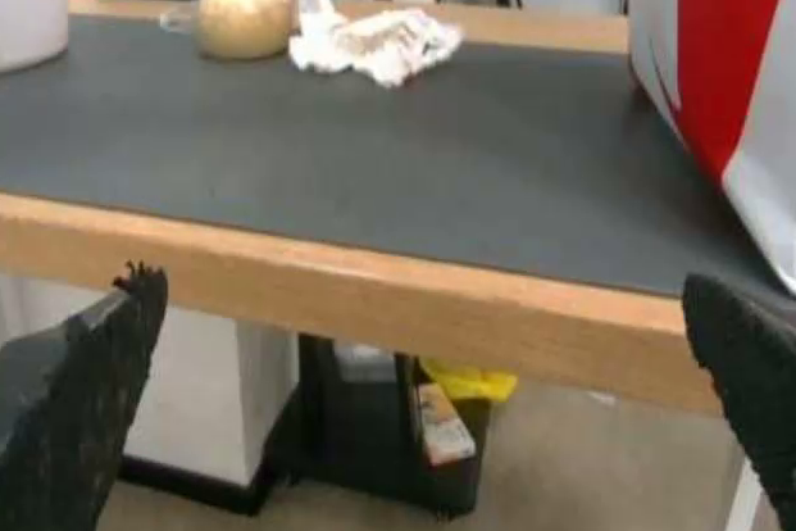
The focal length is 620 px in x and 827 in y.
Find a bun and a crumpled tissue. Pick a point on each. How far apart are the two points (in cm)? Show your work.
Bun: pixel (244, 5), depth ≈ 49.7 cm
Crumpled tissue: pixel (376, 40), depth ≈ 48.5 cm
Offset in the image plane ≈ 10.8 cm
Depth offset = 49.7 − 48.5 = 1.2 cm
Distance = √(offset in the image plane² + depth offset²) = √(10.8² + 1.2²) = 10.9 cm
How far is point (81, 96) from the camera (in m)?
0.42
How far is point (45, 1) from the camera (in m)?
0.48
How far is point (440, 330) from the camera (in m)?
0.23
